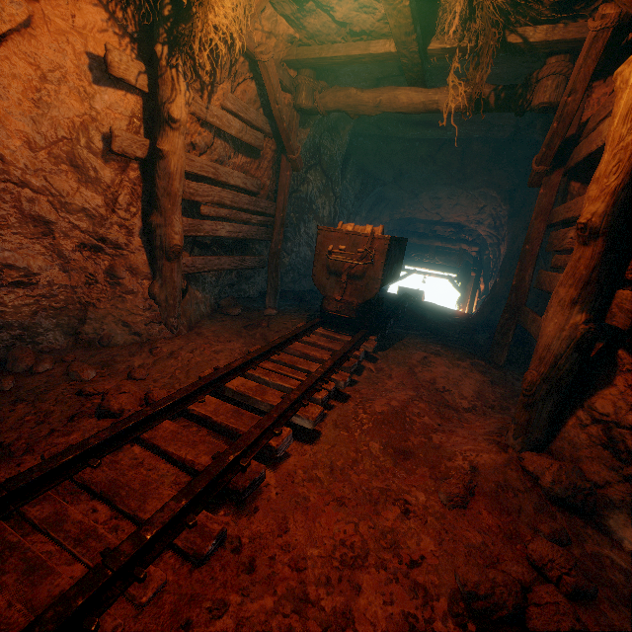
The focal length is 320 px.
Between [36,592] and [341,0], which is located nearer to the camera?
[36,592]

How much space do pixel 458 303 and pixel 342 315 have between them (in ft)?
42.4

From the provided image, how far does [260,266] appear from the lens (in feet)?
20.2

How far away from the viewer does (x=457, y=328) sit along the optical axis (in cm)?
729

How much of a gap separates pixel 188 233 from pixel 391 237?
277 centimetres

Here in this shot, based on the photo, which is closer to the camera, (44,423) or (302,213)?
(44,423)

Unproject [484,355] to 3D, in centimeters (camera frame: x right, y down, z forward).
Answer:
(297, 69, 557)

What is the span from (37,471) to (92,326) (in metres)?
2.51

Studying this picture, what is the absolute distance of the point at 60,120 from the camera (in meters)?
3.04

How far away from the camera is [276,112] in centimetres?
500

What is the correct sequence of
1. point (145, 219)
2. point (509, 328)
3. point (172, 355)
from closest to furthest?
point (172, 355), point (145, 219), point (509, 328)

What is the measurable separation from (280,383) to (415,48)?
4.47 metres

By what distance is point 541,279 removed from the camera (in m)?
3.96

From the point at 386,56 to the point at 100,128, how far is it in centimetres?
389

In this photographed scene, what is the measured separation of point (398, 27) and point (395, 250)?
2574 mm

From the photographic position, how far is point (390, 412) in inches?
122

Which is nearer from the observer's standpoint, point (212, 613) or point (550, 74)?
point (212, 613)

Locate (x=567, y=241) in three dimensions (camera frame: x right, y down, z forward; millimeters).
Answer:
(2672, -793, 3359)

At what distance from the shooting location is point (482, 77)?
12.2 feet

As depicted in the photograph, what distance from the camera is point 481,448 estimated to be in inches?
101

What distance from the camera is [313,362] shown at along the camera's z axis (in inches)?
137

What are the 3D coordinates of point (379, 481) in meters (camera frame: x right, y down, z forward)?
(0.46, 1.18, 2.26)

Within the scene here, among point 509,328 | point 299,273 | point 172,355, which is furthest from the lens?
point 299,273
